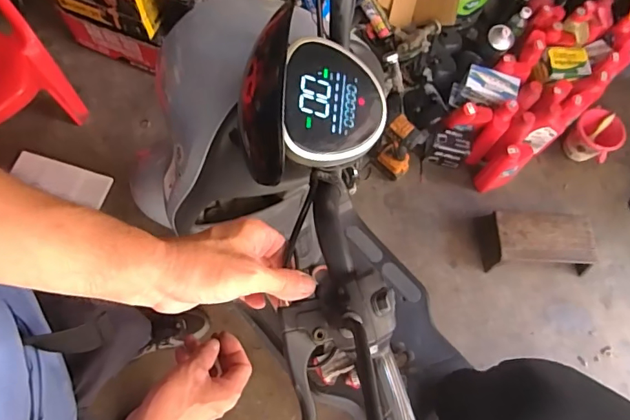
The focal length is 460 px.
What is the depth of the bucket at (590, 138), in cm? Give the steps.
Endpoints: (567, 158), (615, 113)
True size ≈ 22.3 cm
Size in the image = √((615 − 567)² + (158 − 113)²) = 66 px
Distance = focal length × true size ÷ size in the image = 460 × 22.3 ÷ 66 = 155.4 cm
